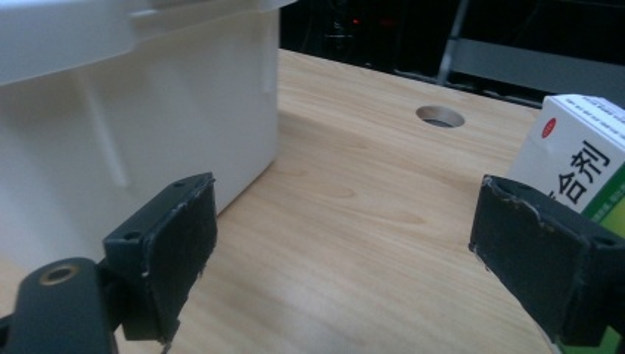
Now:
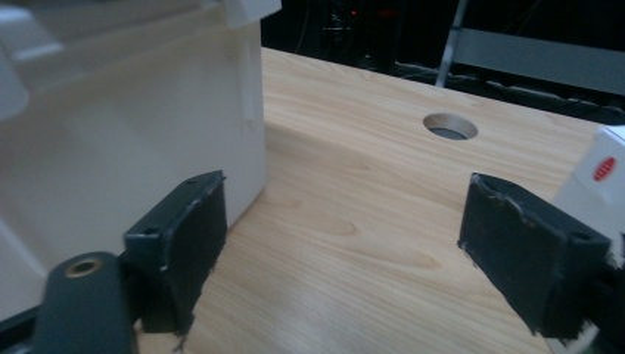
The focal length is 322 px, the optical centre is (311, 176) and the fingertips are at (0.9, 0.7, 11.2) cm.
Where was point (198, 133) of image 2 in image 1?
[228, 98]
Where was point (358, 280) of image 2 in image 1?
[355, 231]
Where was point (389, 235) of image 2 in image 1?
[383, 198]
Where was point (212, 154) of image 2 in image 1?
[235, 122]
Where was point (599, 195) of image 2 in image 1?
[545, 149]
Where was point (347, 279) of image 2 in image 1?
[345, 229]
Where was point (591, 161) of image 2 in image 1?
[540, 124]
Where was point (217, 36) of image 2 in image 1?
[248, 18]
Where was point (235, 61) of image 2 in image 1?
[259, 41]
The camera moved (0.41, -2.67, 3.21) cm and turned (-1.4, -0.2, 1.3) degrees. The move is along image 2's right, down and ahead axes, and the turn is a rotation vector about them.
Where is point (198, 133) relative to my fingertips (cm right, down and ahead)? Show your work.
Match in image 1: (228, 98)
Lens distortion: small
Corrected for the turn = (228, 98) rotated by (1.4, 0.2, -1.3) degrees = (227, 92)
Shift in y = 92 - 133 = -41 px
Pixels from centre = 92 - 176 = -84 px
Depth = (focal length * move down - pixels from centre * move ahead) / shift = (322 * (-2.67) - (-84) * 3.21) / (-41) = (-859.74 - (-269.64)) / (-41) = -590.1 / (-41) = 14.4 cm
Right of the camera = (x - centre x) * depth / focal length = (198 - 311) * 14.4 / 322 = -5.1 cm
Down from the camera = (y - centre y) * depth / focal length = (133 - 176) * 14.4 / 322 = -1.9 cm
From the fingertips = (right, down, depth) - fingertips = (-5.1, -1.9, 14.4) - (0.9, 0.7, 11.2) = (-6.0, -2.6, 3.2) cm
Is that point where the fingertips would close? no
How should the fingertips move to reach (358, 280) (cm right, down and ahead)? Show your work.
Match in image 1: (355, 231)
Lens distortion: small
Corrected for the turn = (355, 231) rotated by (1.4, 0.2, -1.3) degrees = (357, 222)
Shift in y = 222 - 280 = -58 px
Pixels from centre = 222 - 176 = 46 px
Depth = (focal length * move down - pixels from centre * move ahead) / shift = (322 * (-2.67) - 46 * 3.21) / (-58) = (-859.74 - 147.66) / (-58) = -1007.4 / (-58) = 17.4 cm
Right of the camera = (x - centre x) * depth / focal length = (358 - 311) * 17.4 / 322 = 2.5 cm
Down from the camera = (y - centre y) * depth / focal length = (280 - 176) * 17.4 / 322 = 5.6 cm
From the fingertips = (right, down, depth) - fingertips = (2.5, 5.6, 17.4) - (0.9, 0.7, 11.2) = (1.6, 4.9, 6.2) cm
Is that point where the fingertips would close? no
